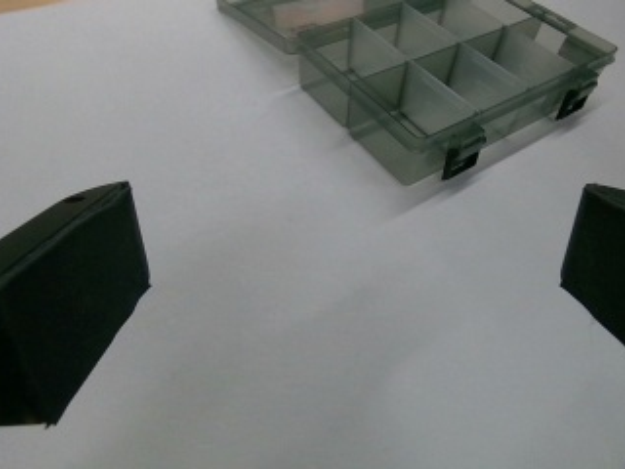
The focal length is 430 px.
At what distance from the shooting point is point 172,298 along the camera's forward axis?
8.41 inches

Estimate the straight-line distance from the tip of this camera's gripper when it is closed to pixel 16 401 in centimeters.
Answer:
7.4

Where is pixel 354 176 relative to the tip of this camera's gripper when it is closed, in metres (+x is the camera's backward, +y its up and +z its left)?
(-0.161, 0.032, -0.018)

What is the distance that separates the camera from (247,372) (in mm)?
193

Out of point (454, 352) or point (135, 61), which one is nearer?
point (454, 352)

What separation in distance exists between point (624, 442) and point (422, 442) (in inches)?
3.54

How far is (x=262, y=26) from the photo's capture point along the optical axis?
0.348m

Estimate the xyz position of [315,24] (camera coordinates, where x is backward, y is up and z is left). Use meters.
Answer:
(-0.368, 0.183, -0.003)

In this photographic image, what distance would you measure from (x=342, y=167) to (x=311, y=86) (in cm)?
7.5

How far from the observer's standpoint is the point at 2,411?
0.064m

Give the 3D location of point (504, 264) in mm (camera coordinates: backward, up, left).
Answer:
(-231, -17, -107)

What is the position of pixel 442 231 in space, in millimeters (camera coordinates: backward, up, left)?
(-244, 2, -76)

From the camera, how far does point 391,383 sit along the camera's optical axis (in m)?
0.192

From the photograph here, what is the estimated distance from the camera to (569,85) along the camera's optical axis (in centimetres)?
28.3

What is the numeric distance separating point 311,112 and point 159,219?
133mm

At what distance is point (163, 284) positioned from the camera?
8.58 inches

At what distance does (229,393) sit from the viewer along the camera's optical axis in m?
0.187

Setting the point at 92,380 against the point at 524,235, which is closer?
the point at 92,380

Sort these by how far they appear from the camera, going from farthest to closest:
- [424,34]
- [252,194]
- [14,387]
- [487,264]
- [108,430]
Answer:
1. [424,34]
2. [252,194]
3. [487,264]
4. [108,430]
5. [14,387]

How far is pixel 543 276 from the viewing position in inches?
8.96

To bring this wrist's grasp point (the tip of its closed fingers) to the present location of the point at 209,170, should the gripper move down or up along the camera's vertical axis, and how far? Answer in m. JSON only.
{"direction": "up", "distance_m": 0.035}

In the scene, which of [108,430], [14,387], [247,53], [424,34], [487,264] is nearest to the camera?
[14,387]

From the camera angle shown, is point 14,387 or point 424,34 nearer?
point 14,387

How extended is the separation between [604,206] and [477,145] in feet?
0.611

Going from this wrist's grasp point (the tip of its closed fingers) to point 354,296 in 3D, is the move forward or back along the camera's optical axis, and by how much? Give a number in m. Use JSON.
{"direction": "forward", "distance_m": 0.110}

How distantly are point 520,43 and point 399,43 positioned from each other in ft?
0.304

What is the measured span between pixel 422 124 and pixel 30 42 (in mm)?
313
